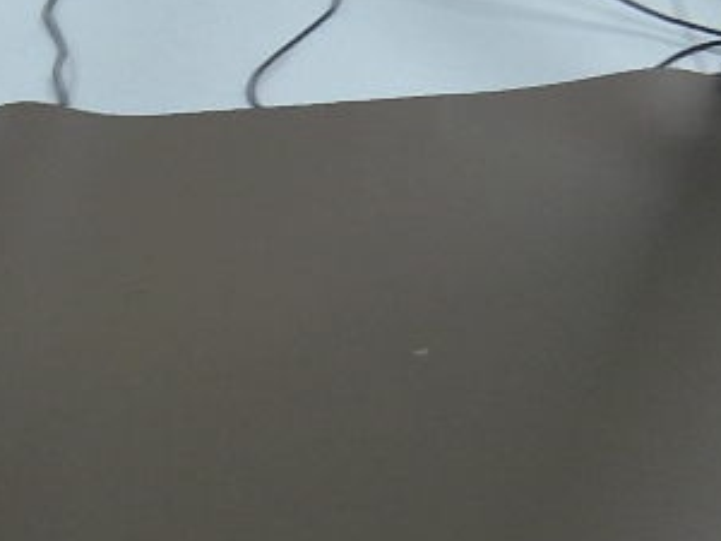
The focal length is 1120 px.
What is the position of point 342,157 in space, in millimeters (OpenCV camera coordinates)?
(-8, -47, 471)

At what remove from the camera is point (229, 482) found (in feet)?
1.149

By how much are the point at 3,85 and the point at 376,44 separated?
213 mm

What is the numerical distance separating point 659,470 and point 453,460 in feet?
0.204

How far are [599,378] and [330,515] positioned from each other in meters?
0.102

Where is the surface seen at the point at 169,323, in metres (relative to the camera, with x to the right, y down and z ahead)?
(-0.070, 0.019, 0.403)

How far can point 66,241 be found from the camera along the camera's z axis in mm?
441

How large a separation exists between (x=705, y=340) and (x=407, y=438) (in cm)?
10.8

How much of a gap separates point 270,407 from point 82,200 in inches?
5.68

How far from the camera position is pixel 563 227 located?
1.404 feet

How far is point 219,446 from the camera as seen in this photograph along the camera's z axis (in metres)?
0.361

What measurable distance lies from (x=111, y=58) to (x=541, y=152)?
0.299 metres

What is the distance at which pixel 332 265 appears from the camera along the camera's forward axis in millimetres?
421

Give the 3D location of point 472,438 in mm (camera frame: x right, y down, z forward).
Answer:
(35, 54, 356)

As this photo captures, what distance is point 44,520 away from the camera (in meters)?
0.343

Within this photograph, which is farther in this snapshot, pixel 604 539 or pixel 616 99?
pixel 616 99

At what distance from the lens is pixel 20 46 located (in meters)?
0.685

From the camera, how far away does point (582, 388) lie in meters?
0.370

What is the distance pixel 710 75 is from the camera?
0.489 metres
